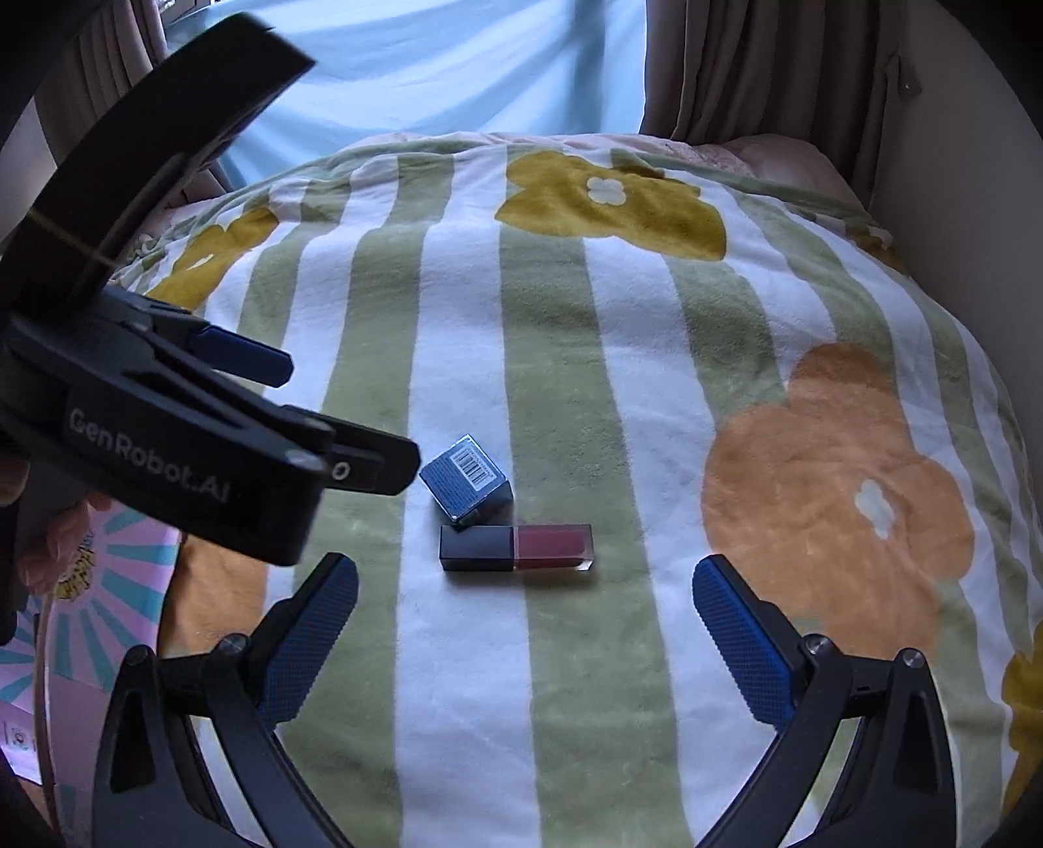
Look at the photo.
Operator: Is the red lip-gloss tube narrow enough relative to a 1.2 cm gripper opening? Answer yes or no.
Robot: no
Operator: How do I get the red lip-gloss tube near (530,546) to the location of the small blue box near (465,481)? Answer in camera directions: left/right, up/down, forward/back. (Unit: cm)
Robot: left: 3.5 cm, up: 3.4 cm, forward: 0.7 cm
